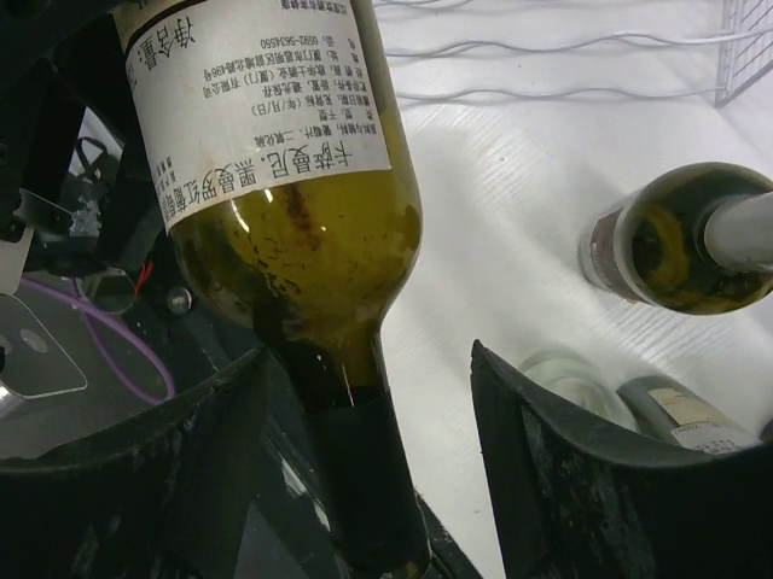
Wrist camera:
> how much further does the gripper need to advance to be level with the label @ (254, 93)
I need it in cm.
2.1 cm.
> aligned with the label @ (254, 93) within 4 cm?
No.
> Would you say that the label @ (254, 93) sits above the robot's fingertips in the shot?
Yes.
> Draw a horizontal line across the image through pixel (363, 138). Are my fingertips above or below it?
Below.
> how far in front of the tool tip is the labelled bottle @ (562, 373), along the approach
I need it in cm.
13.0 cm.
